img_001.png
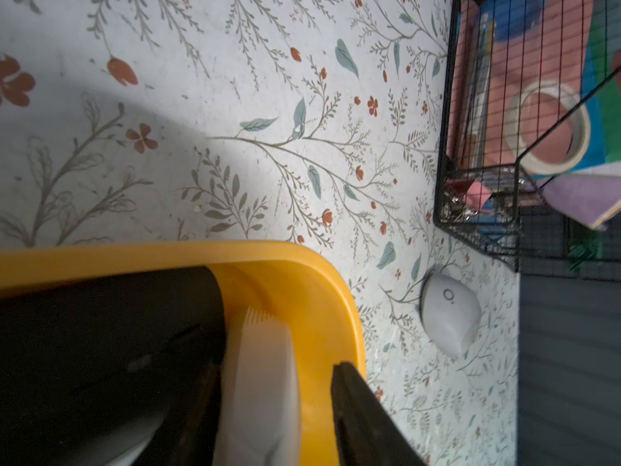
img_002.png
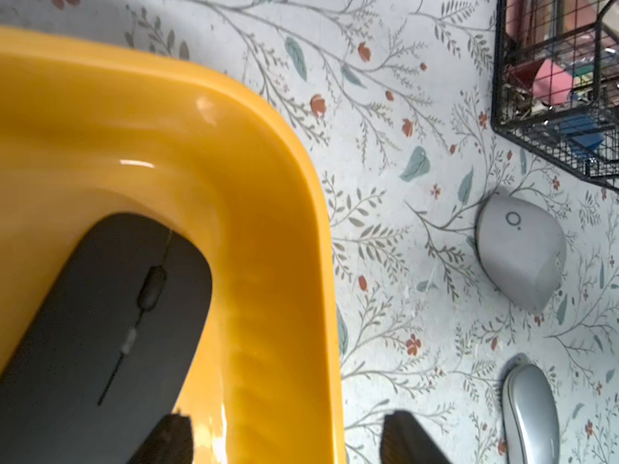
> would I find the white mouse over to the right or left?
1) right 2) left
1
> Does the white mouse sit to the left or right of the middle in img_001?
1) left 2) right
2
